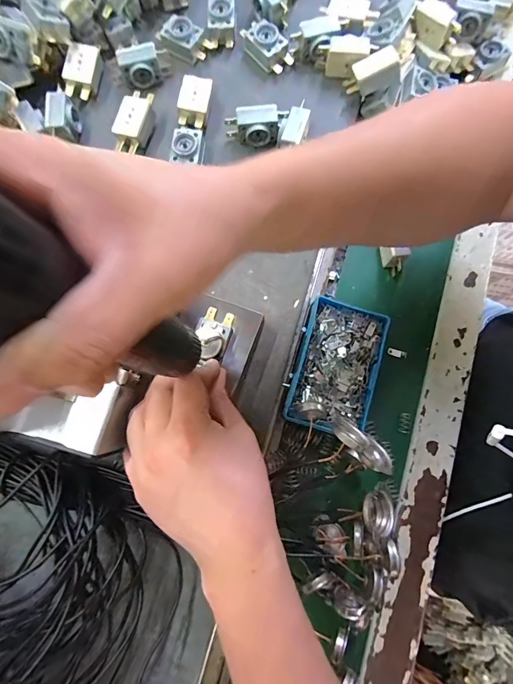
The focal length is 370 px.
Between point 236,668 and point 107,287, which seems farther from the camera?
point 236,668

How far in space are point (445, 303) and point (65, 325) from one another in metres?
0.349

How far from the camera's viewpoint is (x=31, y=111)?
1.104 feet

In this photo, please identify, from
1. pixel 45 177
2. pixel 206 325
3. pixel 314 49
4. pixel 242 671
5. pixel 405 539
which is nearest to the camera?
pixel 45 177

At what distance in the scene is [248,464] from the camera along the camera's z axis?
23.4 centimetres

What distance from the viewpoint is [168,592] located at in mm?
285

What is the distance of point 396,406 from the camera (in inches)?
13.32

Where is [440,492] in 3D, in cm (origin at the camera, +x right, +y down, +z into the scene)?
(16.3, 13.3, 32.3)

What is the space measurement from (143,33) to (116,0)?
1.38 inches

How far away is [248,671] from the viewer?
0.653 feet

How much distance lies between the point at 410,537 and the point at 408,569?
2.7cm

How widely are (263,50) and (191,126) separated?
0.104m

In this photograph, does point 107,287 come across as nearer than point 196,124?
Yes

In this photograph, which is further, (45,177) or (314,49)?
(314,49)

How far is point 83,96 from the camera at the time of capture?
35.9cm

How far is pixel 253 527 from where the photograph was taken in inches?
8.35

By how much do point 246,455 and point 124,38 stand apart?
1.368ft

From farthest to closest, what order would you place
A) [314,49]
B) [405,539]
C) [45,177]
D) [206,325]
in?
[314,49] > [405,539] > [206,325] > [45,177]

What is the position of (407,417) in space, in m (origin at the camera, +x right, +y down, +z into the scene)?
(0.139, 0.069, 0.335)

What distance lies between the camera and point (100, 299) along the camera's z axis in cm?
10.2

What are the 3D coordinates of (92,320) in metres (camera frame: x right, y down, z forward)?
(-0.045, -0.006, 0.099)

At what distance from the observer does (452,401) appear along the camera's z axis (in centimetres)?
33.6

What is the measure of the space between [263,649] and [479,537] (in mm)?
227
